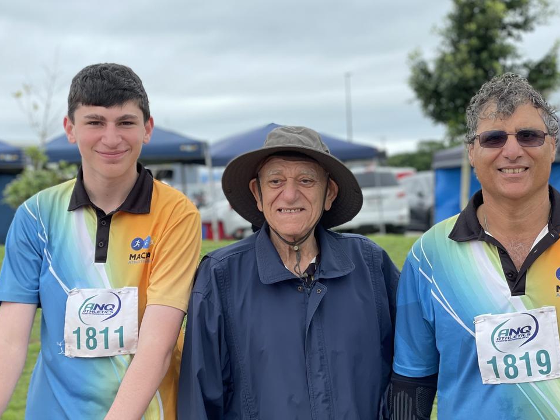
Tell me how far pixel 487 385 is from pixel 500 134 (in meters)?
0.82

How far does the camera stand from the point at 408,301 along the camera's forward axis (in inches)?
88.5

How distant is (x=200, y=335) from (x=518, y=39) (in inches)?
530

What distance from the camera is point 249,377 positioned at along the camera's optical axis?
223cm

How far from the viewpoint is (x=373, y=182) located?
14.9m

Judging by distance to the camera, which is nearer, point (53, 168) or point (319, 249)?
point (319, 249)

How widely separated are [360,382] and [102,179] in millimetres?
1168

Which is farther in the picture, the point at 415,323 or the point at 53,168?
the point at 53,168

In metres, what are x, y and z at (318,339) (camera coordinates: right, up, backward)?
(0.13, -0.45, -2.23)

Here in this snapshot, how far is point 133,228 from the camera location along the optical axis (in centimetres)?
233

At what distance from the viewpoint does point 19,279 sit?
7.51ft

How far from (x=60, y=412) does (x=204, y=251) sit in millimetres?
6340

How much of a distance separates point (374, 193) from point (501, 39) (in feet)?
14.1

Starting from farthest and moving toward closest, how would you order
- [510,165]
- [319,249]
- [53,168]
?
[53,168] → [319,249] → [510,165]

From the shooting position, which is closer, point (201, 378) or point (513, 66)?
point (201, 378)

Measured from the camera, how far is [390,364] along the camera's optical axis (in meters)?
2.39

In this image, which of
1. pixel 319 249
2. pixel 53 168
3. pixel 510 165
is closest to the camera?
pixel 510 165

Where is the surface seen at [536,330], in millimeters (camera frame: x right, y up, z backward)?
(812, -381, -1996)

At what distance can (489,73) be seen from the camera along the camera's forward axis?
13.7 meters

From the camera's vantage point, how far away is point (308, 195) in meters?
2.39

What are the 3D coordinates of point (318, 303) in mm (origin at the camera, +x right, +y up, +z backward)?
(134, -326, -2256)

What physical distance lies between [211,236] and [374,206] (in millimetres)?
3707

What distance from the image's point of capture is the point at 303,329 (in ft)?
7.36
